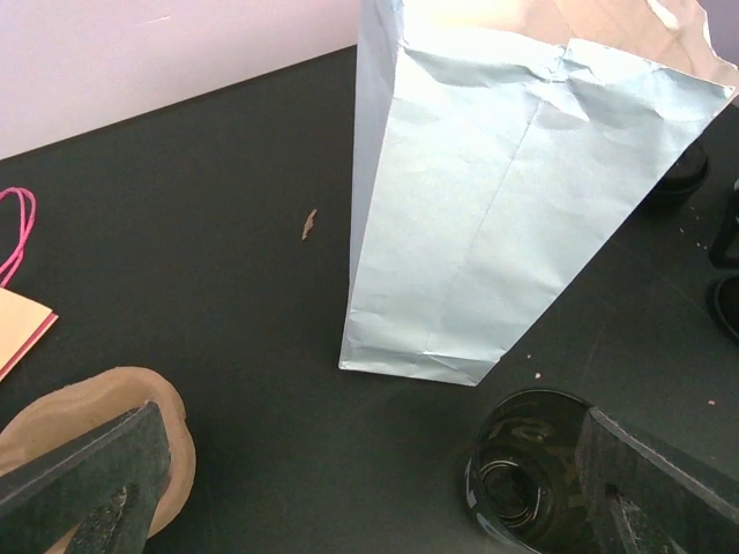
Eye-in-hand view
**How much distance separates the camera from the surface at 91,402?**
28.4 centimetres

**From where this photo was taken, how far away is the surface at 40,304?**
37.3 centimetres

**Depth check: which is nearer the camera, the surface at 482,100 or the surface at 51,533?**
the surface at 51,533

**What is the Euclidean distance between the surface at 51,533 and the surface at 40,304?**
38.6 centimetres

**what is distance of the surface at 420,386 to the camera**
35.9 centimetres

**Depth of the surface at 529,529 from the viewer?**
30.0 centimetres

